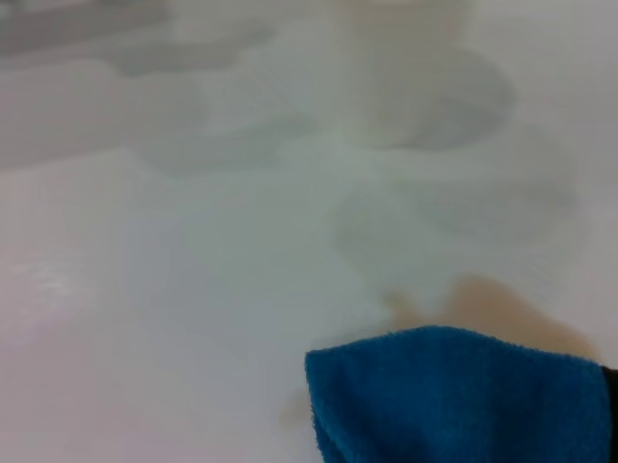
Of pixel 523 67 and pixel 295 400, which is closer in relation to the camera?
pixel 295 400

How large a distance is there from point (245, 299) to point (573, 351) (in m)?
0.125

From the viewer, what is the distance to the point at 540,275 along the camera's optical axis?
23.5cm

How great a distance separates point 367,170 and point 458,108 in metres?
0.059

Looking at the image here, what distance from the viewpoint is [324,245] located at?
0.246 meters

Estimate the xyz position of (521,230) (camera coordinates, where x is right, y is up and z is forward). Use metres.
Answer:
(0.087, 0.001, 0.247)

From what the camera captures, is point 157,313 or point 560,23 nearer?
point 157,313

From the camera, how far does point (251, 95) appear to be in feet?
0.979

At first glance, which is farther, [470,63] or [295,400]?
[470,63]

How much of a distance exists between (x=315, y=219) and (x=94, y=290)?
0.095 meters

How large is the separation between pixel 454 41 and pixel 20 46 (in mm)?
236

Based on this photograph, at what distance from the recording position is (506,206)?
0.254 metres

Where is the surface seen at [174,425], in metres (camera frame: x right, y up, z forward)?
(-0.049, -0.068, 0.206)

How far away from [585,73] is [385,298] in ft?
0.545

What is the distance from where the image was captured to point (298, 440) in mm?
201

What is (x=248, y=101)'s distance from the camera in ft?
0.970

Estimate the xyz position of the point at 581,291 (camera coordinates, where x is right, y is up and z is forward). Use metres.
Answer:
(0.104, -0.023, 0.230)

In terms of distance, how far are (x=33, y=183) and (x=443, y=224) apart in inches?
7.32

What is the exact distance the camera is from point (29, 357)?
0.731ft

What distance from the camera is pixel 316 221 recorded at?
0.253 m

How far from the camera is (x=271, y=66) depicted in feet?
1.017
